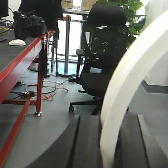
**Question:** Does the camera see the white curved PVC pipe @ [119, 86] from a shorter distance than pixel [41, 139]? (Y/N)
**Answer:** Y

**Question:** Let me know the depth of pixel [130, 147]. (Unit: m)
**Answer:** ~0.083 metres

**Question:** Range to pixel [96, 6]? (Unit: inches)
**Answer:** ~90.0 inches

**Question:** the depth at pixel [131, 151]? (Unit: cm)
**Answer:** ~8.0 centimetres

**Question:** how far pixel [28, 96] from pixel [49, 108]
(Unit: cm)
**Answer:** ~30.6 centimetres

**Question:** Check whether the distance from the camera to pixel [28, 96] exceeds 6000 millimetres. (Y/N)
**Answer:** N

